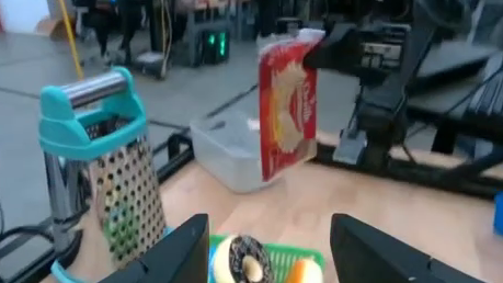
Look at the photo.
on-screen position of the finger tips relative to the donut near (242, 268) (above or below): above
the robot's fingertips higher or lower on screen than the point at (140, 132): lower
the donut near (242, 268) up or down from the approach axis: down
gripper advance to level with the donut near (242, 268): 22.9 centimeters
